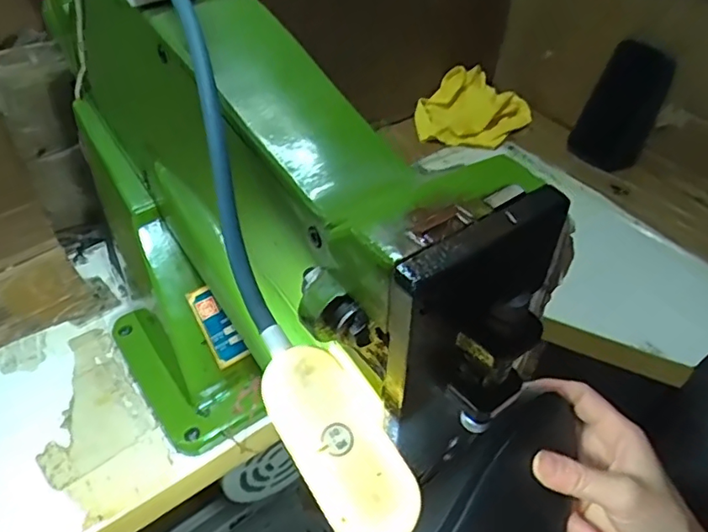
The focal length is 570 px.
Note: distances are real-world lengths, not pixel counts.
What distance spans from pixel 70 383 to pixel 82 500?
0.122 metres

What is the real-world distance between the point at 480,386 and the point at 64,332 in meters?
0.508

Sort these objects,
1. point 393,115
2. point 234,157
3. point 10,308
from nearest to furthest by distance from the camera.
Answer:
point 234,157, point 10,308, point 393,115

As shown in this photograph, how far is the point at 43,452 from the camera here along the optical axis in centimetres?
50.4

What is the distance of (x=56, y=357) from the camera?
0.575 m

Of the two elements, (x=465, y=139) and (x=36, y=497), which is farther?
(x=465, y=139)

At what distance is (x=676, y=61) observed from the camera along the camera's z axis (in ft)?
2.306

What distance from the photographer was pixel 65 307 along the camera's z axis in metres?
0.612

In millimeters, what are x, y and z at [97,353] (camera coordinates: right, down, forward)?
(-260, 89, 581)

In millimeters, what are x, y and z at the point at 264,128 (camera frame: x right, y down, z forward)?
(-41, -63, 261)

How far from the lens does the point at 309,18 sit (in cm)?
84.9

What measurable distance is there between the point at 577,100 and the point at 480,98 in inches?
5.68

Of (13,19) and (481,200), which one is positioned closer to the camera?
(481,200)

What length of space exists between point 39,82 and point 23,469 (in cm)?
37.3

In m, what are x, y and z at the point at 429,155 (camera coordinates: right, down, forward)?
(0.111, -0.164, 0.846)

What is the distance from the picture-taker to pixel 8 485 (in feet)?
1.581

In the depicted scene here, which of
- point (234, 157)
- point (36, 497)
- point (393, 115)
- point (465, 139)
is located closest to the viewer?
point (234, 157)

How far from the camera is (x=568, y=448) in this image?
1.291 ft

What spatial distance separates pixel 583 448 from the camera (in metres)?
0.398

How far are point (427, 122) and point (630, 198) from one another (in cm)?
30.4

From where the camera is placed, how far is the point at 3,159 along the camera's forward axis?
0.589 metres

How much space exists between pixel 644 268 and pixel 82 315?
75.1cm

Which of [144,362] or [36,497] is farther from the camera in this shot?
[144,362]
